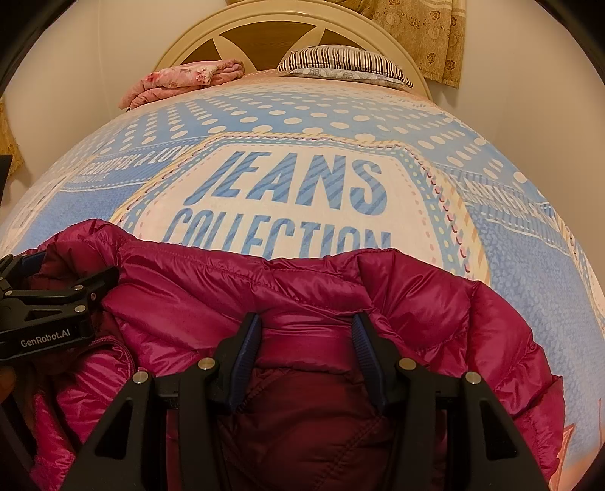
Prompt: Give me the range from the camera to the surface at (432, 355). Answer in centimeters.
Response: 9.2 centimetres

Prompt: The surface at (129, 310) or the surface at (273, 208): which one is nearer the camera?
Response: the surface at (129, 310)

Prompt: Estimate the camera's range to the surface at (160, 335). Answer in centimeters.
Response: 9.5 centimetres

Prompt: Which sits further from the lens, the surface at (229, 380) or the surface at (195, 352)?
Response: the surface at (195, 352)

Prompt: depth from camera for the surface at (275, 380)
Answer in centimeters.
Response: 8.9 centimetres

